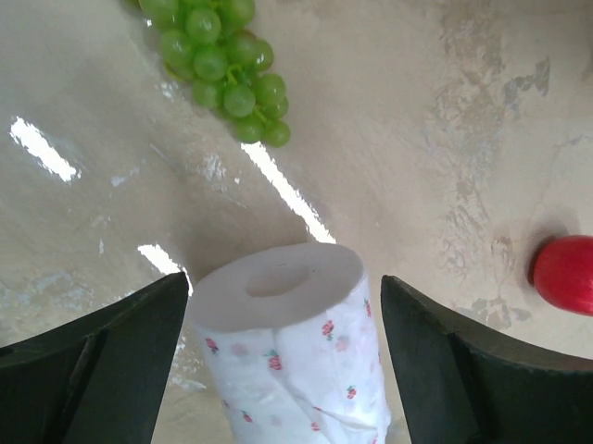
(1) Suppose the picture is spun 180°: on which side of the bare white roll located at (281,318) does the red apple located at (562,267) land, right or left?
Solution: left
(2) Which side of the bare white roll located at (281,318) is the red apple located at (562,267) on, right or left?
Solution: right
